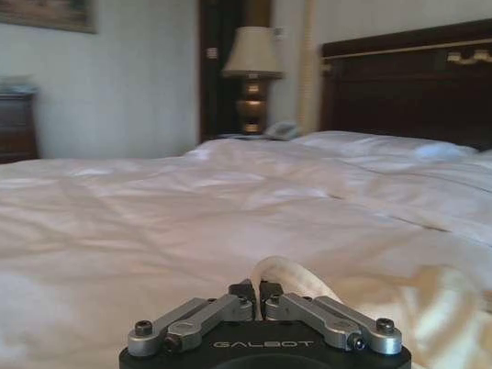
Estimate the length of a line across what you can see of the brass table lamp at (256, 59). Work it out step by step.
Real span: about 60.1 cm
Edge pixels: (239, 113), (267, 27)
Span in pixels = sqrt((267 - 239)^2 + (113 - 27)^2) = 90 px
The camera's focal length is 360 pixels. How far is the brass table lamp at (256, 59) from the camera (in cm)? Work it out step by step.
Depth = focal length * real span / span in pixels = 360 * 60.1 / 90 = 240.4 cm
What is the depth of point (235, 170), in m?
1.309
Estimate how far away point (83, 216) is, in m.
0.770
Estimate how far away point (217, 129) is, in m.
3.747
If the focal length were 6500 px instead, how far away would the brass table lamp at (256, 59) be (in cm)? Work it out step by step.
Depth = focal length * real span / span in pixels = 6500 * 60.1 / 90 = 4340.6 cm
